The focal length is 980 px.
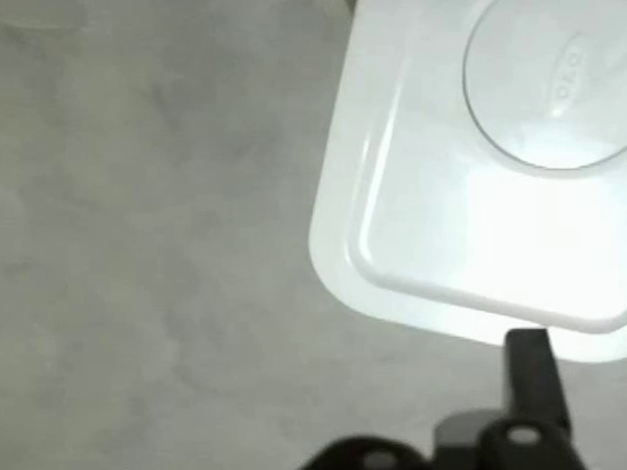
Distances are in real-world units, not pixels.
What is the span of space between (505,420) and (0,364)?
421mm

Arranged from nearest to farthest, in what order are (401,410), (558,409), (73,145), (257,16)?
(558,409) → (257,16) → (73,145) → (401,410)

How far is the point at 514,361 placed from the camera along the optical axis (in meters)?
0.152

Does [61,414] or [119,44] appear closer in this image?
[119,44]

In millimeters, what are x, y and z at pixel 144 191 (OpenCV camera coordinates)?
(-72, -19, 450)

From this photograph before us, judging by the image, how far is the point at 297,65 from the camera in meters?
0.411

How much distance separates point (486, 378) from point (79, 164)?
21.2 cm

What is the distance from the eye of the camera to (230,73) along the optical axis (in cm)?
41.7

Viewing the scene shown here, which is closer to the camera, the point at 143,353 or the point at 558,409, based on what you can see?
the point at 558,409

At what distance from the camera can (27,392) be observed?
0.514 m

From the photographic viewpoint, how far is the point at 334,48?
40.5cm

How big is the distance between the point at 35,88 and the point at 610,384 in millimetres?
294

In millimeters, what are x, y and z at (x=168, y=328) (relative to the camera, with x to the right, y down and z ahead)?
(-68, 45, 484)

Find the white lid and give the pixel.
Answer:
(598,73)

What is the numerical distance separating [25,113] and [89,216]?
0.051m

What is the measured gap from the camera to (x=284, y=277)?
46.1 centimetres

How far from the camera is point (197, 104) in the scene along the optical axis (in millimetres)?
426

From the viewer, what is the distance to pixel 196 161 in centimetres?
43.9
